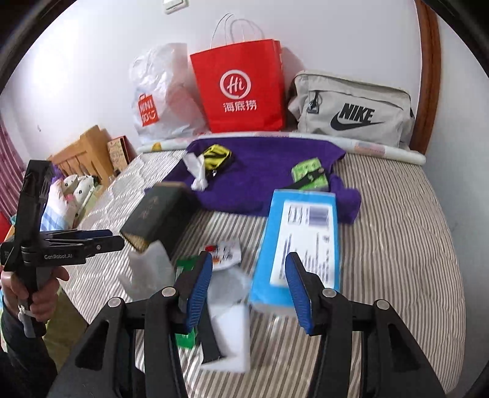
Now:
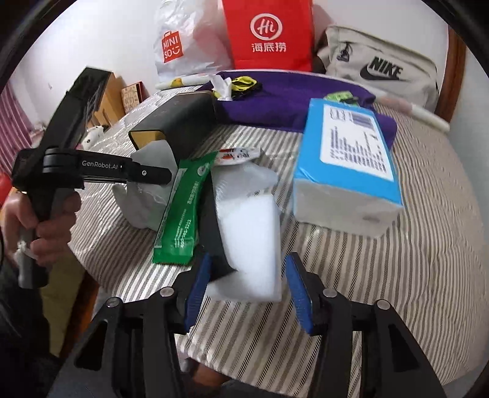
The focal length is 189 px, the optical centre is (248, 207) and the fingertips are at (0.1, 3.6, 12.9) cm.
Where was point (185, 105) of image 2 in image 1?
[163, 206]
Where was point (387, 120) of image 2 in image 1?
[349, 193]
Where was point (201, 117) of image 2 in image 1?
[178, 212]
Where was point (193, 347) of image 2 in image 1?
[196, 395]
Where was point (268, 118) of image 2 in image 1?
[238, 207]
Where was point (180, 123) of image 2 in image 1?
[161, 225]
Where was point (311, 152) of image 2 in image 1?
[264, 273]
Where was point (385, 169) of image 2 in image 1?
[328, 278]
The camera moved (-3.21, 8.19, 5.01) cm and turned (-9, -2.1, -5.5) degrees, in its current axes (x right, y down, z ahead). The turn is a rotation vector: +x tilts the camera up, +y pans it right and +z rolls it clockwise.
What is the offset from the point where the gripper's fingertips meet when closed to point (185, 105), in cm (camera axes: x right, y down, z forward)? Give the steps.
Match in image 1: (163, 206)
Lens distortion: too large to triangulate
Depth ~ 22.0 cm
Right of the camera ~ -8.6 cm
Down from the camera ~ -14.0 cm
From the fingertips = (right, down, depth) - fingertips = (-8.6, -14.0, 22.0) - (0.1, 3.6, 12.9) = (-8.7, -17.6, 9.1) cm
Would closing now pinch that exact spot? no
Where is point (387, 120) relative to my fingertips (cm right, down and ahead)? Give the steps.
Match in image 1: (349, 193)
Lens distortion: too large to triangulate
Depth ~ 19.0 cm
Right of the camera ~ 19.7 cm
Down from the camera ~ -12.3 cm
From the fingertips = (right, down, depth) - fingertips = (19.7, -12.3, 19.0) - (0.1, 3.6, 12.9) = (19.6, -15.9, 6.1) cm
Would closing now pinch that exact spot? no
